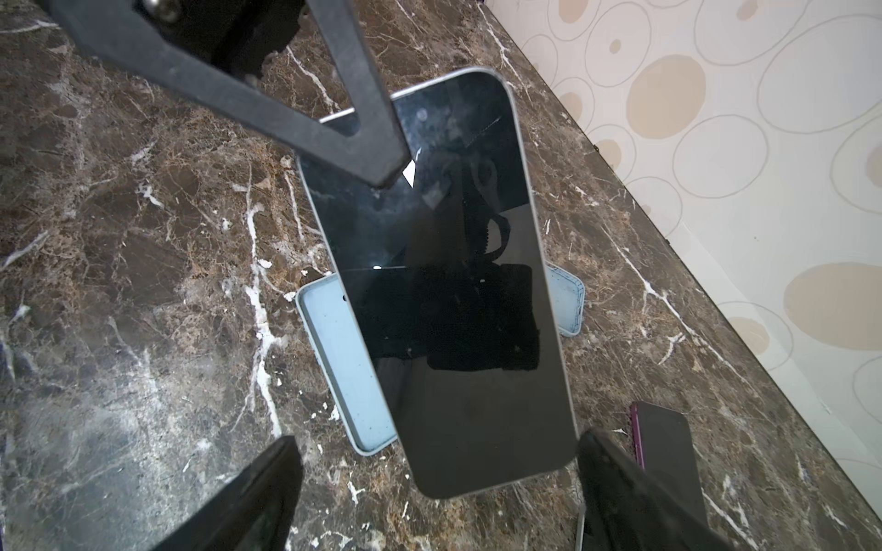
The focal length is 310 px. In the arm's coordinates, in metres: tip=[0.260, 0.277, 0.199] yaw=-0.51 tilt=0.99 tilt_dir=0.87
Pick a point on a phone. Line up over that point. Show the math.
Phone: pixel (433, 242)
Going straight down, the gripper lands at: (414, 450)
Gap right in the picture: about -0.007 m (measured parallel to the ground, though from here the point appears right of the landing spot)
Gap up in the picture: about 0.058 m
Picture right, in the arm's axes = (cos(yaw), sin(yaw)) = (cos(-0.51), sin(-0.51)) = (0.873, -0.488)
Picture up, in the arm's axes = (-sin(yaw), cos(yaw)) = (0.488, 0.873)
Move = gap right * picture right + gap up * picture up = -0.007 * (0.873, -0.488) + 0.058 * (0.488, 0.873) = (0.022, 0.054) m
Target = tip + move = (0.260, 0.277) + (0.022, 0.054) = (0.282, 0.331) m
Length of the move = sqrt(0.022^2 + 0.054^2) = 0.058 m
Already lined up (within 0.02 m)? 0.058 >= 0.02, so no
